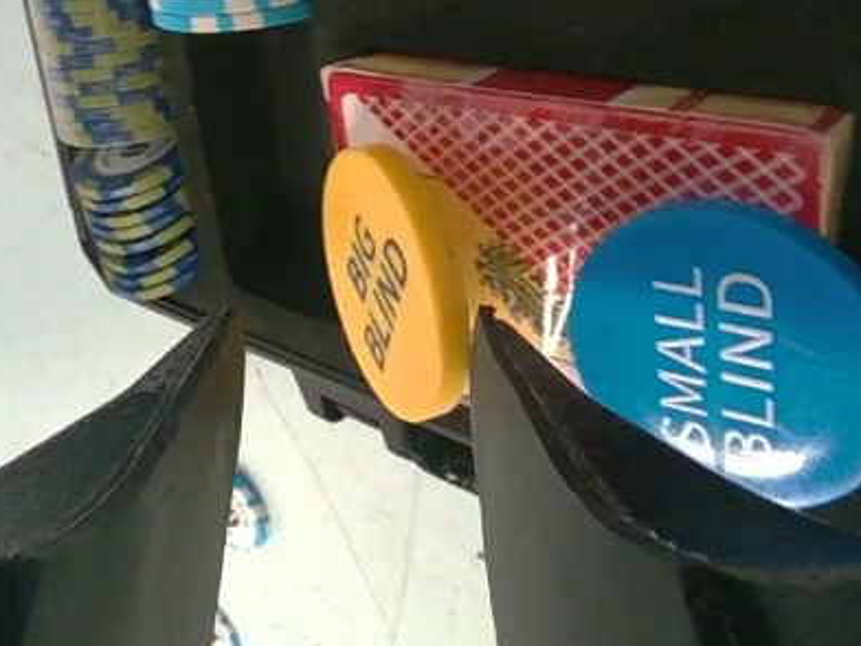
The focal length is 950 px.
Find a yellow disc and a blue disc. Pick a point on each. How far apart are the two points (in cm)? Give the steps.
Yellow disc: at (405, 229), depth ≈ 16.3 cm
Blue disc: at (734, 332), depth ≈ 13.4 cm
Difference across the image ≈ 4.8 cm
Depth difference = 16.3 − 13.4 = 2.9 cm
Total distance = √(difference across the image² + depth difference²) = √(4.8² + 2.9²) = 5.6 cm
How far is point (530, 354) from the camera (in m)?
0.122
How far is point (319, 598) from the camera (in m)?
0.378
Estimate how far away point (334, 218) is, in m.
0.183
